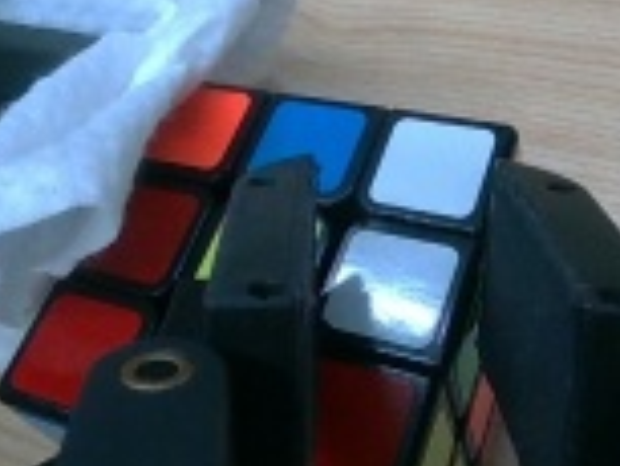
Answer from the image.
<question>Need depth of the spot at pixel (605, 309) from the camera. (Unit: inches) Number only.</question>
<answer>2.7</answer>
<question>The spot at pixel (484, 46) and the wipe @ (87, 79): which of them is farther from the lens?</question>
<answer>spot at pixel (484, 46)</answer>
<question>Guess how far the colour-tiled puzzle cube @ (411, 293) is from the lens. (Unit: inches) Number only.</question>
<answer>3.7</answer>
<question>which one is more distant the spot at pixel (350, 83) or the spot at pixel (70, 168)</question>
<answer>spot at pixel (350, 83)</answer>
